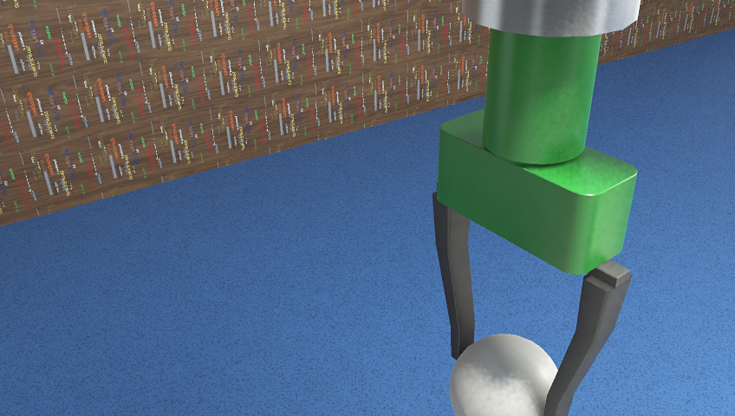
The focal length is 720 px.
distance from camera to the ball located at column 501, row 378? 401 mm
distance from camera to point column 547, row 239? 331 mm
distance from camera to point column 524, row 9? 280 mm
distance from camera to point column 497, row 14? 288 mm
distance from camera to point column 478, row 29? 3535 mm
